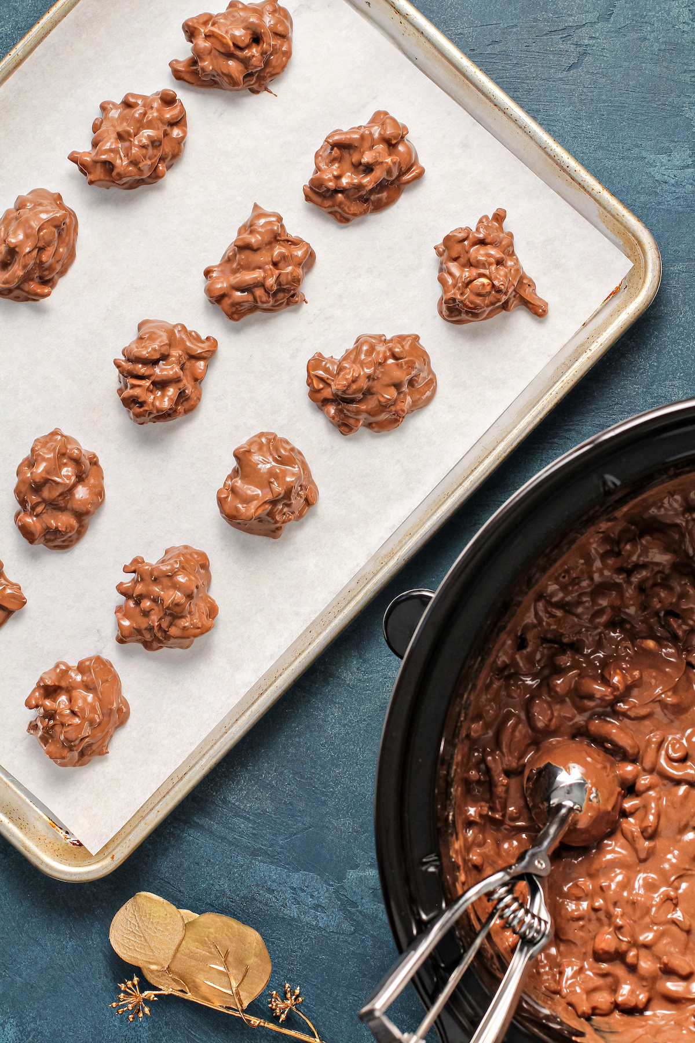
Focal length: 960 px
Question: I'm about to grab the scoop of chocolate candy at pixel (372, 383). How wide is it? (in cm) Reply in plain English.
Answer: Something like 6.0 cm.

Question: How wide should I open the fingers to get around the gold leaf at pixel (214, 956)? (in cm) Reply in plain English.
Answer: roughly 4.5 cm

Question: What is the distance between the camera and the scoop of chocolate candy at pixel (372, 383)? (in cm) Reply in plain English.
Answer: Depth: 45.8 cm.

